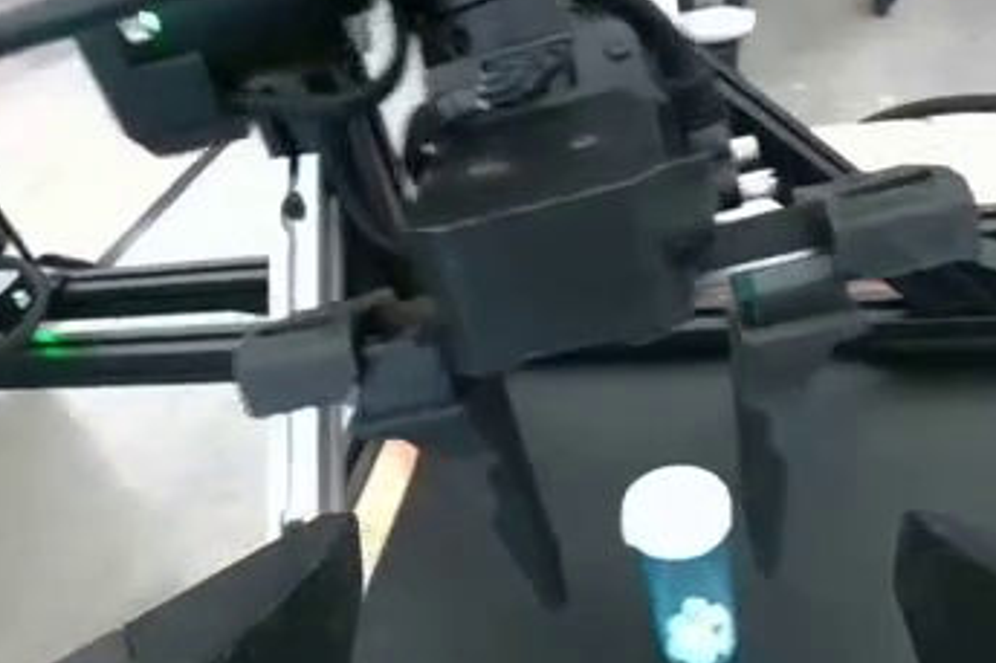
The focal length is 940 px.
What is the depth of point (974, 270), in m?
0.315
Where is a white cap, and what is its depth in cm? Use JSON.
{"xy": [678, 502], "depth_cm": 23.4}
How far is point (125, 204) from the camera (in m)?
2.627
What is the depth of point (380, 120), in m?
0.341
